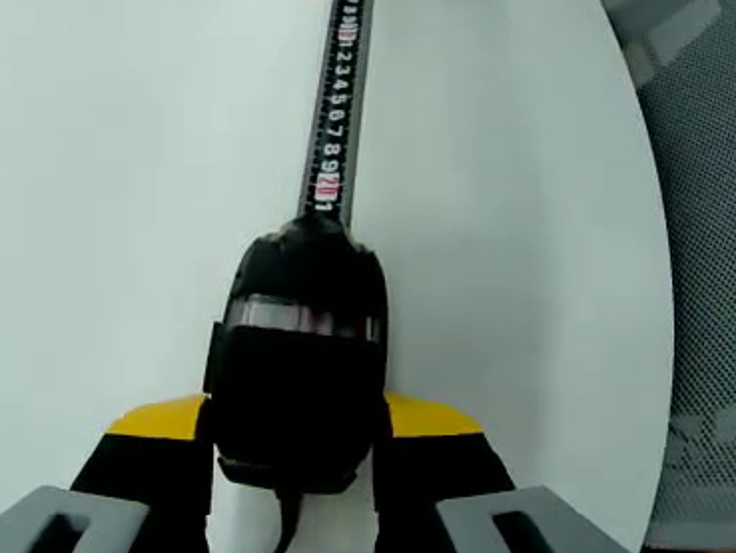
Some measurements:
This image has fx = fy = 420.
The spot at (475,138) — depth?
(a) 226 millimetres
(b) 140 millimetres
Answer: (a) 226 millimetres
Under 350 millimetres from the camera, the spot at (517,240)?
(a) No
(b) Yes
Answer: (b) Yes
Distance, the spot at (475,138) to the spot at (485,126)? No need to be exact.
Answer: 12 millimetres
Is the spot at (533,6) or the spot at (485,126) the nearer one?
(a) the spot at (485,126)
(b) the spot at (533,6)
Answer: (a) the spot at (485,126)
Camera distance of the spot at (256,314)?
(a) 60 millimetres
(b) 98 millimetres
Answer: (b) 98 millimetres
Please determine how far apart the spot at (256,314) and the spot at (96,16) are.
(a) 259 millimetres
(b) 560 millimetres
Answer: (a) 259 millimetres
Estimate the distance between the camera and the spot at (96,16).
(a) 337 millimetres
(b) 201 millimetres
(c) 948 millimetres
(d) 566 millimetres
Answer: (b) 201 millimetres
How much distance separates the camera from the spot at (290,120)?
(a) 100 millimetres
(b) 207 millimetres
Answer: (b) 207 millimetres
